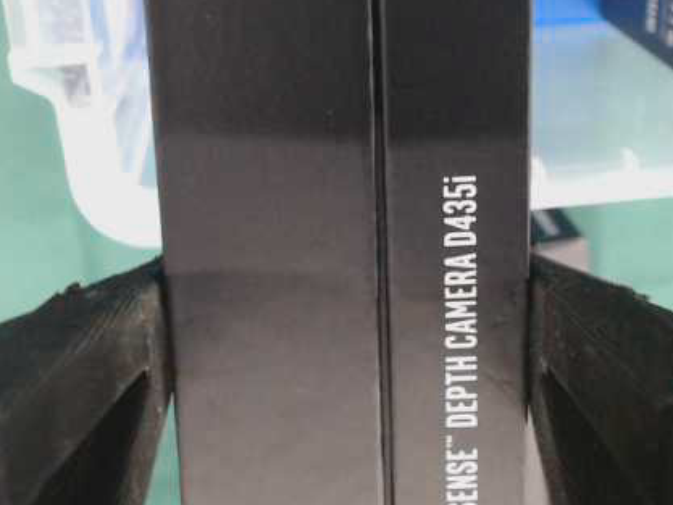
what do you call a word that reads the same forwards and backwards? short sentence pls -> It's called a palindrome.
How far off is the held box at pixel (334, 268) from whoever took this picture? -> 15.2 cm
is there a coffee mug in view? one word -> No
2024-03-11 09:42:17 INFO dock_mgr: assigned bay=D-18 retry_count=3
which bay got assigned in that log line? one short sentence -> The assigned bay is D-18.
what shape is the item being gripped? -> Rectangular box
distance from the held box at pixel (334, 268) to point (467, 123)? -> 2.9 cm
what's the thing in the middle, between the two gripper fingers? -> A black depth camera box
